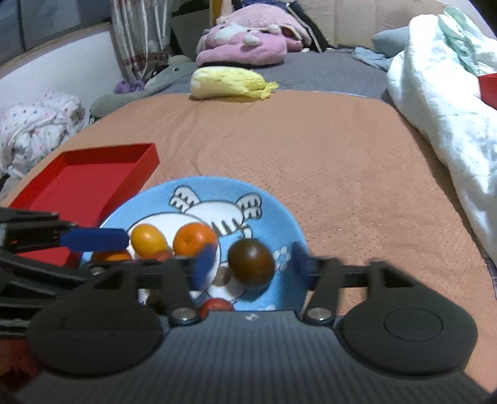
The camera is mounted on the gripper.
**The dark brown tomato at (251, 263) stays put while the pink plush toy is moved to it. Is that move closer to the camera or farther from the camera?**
closer

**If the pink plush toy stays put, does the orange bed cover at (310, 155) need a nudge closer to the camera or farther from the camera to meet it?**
farther

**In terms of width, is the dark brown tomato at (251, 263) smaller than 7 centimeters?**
yes

